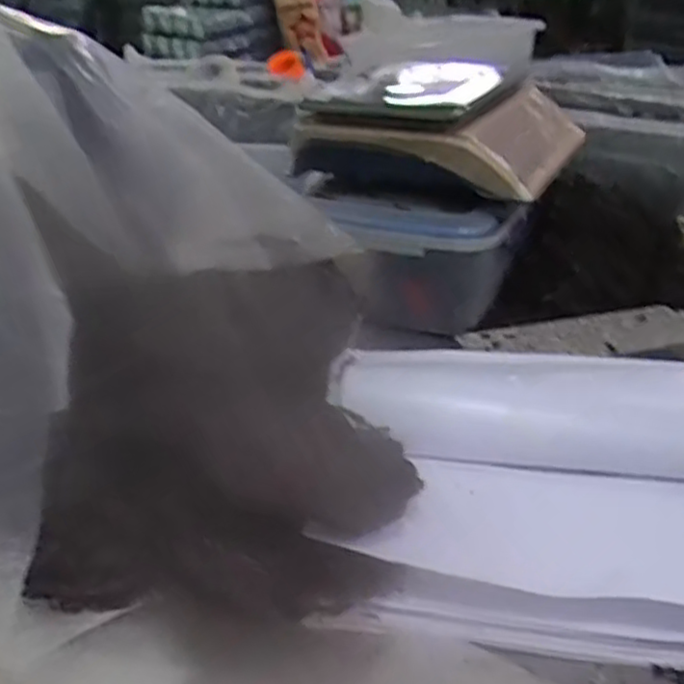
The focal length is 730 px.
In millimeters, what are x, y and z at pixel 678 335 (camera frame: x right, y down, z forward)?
(406, -8, 880)

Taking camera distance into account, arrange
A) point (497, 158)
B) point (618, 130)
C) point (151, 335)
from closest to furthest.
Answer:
point (151, 335)
point (497, 158)
point (618, 130)

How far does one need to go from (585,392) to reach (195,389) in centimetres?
38.4

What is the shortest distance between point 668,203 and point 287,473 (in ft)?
2.958

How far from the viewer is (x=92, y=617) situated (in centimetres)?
56.3

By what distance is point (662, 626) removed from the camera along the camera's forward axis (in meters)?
0.535

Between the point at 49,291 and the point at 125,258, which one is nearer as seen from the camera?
the point at 49,291

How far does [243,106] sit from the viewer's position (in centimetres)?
151.7

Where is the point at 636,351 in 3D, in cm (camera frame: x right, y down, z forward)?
(34.7, 1.1, 86.0)

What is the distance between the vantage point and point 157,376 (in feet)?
2.254

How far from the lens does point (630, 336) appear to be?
2.884 ft

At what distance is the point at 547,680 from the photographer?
1.692 feet

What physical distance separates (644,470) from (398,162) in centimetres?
48.6

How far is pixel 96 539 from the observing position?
56.3 cm

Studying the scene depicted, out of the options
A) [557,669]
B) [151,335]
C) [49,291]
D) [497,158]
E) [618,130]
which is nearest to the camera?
[49,291]

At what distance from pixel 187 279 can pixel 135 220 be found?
7.6 cm

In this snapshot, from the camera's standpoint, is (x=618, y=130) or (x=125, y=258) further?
(x=618, y=130)

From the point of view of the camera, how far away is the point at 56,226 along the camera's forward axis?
65.5cm

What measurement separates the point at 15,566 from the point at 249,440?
228mm

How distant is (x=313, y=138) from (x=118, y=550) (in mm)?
606

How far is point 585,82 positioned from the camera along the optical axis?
5.214 feet

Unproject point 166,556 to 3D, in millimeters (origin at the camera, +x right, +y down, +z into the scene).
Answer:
(-132, 160, 547)
